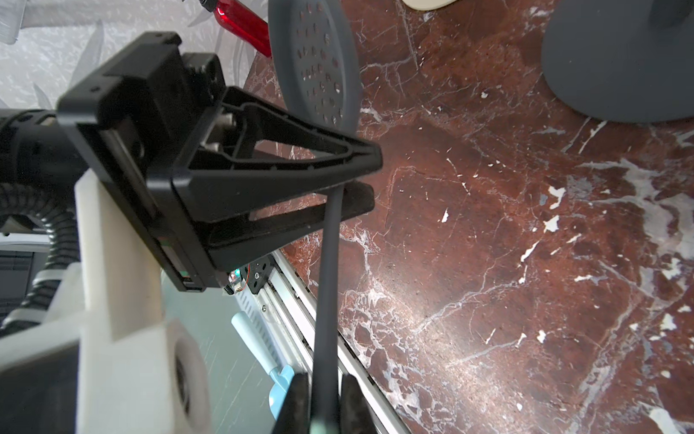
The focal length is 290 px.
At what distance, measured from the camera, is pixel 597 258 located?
0.739ft

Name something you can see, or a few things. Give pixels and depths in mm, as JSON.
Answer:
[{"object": "skimmer", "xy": [327, 273], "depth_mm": 107}]

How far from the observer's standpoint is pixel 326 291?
0.337 ft

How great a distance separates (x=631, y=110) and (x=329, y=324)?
26.3cm

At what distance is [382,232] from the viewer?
13.40 inches

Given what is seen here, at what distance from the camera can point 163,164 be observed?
9.6 centimetres

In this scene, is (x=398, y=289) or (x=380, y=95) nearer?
(x=398, y=289)

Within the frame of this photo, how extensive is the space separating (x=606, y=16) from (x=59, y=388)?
1.190 ft

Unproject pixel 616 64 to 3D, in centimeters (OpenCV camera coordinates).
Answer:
(19.5, -10.4, 23.2)

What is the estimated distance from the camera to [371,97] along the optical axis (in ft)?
1.236

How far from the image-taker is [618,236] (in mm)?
220

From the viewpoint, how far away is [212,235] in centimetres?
12.4

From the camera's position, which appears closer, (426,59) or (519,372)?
(519,372)

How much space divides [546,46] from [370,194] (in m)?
0.227

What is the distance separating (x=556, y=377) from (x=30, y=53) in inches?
32.18

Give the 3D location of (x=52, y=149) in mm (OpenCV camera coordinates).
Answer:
(-120, -26, 106)

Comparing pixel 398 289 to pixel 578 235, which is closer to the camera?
pixel 578 235

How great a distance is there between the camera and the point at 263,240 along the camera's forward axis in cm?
12.9
